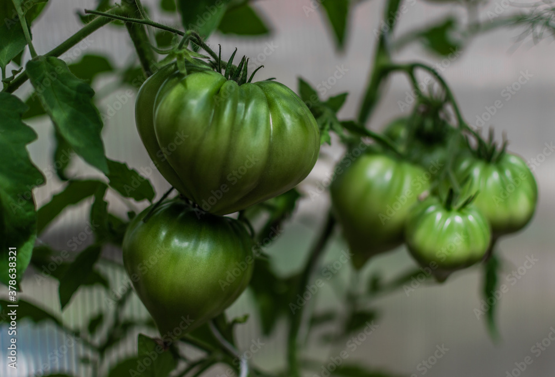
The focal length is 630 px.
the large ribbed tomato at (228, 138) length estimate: 97 mm
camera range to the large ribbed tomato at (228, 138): 328 mm
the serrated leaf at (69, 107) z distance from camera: 336 mm
